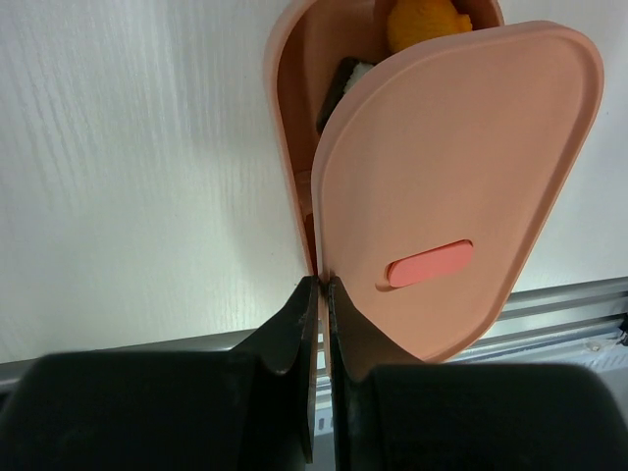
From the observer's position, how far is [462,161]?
0.423 feet

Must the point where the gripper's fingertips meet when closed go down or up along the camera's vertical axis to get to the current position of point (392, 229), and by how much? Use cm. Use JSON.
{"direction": "up", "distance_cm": 2.2}

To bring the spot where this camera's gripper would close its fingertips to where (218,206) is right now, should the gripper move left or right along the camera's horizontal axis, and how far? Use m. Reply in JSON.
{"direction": "left", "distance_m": 0.057}

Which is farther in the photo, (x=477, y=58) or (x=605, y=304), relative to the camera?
(x=605, y=304)

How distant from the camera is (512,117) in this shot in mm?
123

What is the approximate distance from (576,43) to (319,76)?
0.109 meters

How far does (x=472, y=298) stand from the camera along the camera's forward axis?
19.5cm

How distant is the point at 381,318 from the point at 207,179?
0.375 ft

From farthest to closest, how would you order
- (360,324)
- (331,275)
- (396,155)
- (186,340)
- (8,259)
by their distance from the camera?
(186,340)
(8,259)
(331,275)
(396,155)
(360,324)

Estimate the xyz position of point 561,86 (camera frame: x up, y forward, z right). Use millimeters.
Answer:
(47, 120, 77)

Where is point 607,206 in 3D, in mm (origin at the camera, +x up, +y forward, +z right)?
(23, 289, 220)

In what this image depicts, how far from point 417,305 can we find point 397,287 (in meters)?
0.023

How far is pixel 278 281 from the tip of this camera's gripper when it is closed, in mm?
104

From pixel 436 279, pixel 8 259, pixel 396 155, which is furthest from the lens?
pixel 8 259

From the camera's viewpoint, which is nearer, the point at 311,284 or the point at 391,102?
the point at 391,102

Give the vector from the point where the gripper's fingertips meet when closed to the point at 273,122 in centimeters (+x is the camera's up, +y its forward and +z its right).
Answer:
(7.7, 4.4, -2.4)

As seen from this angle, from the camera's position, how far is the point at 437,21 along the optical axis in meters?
0.164

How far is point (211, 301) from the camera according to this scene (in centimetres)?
24.6

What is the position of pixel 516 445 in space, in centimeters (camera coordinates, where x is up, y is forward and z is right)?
(-1.6, 2.9, 1.5)

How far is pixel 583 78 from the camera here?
120 mm

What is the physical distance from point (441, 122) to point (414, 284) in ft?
0.254

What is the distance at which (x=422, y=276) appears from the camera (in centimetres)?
16.4

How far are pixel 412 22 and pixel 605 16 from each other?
0.125m

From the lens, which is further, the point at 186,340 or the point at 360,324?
the point at 186,340

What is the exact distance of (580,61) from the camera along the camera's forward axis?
11.6 cm

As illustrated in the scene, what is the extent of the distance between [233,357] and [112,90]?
17.8 cm

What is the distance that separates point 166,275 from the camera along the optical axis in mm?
228
